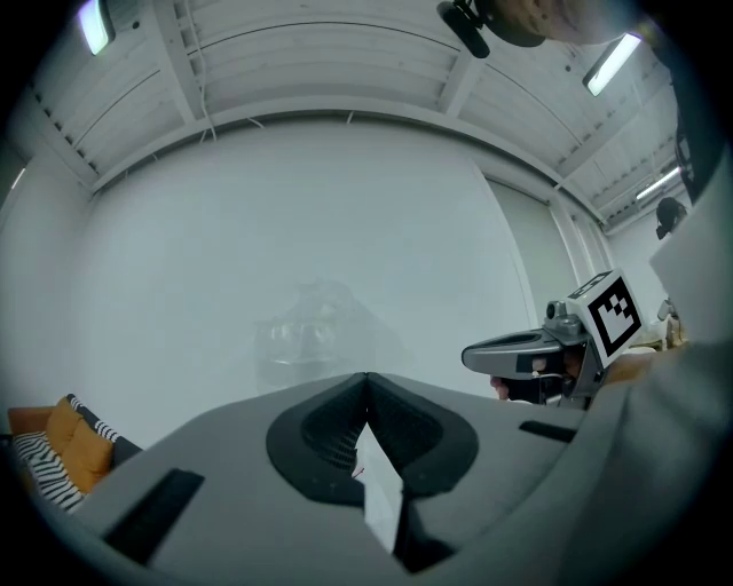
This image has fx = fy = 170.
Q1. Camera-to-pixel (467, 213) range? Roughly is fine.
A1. 84 cm.

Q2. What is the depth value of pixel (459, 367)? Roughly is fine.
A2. 60 cm.

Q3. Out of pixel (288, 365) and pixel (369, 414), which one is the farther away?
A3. Pixel (288, 365).

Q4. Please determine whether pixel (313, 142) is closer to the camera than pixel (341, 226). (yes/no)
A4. No.

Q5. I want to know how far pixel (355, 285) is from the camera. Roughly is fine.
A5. 64 cm.

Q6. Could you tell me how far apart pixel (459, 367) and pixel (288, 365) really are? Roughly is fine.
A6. 63 cm.

